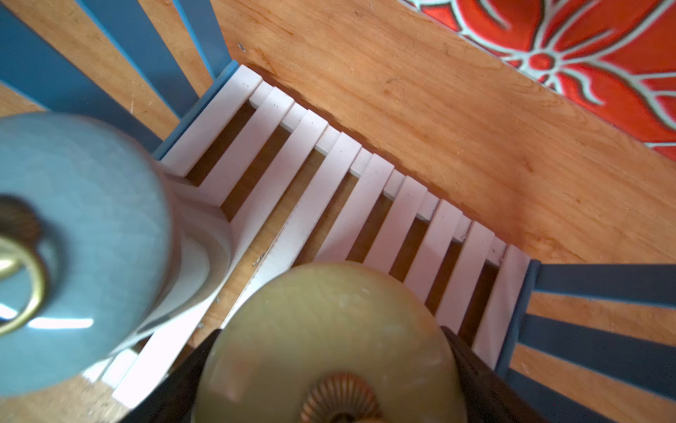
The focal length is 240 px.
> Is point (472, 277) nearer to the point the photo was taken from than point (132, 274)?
No
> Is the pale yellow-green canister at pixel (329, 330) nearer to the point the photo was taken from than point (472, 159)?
Yes
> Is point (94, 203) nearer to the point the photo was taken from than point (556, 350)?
Yes
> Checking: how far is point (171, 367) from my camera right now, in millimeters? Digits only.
146
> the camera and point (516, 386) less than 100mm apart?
No
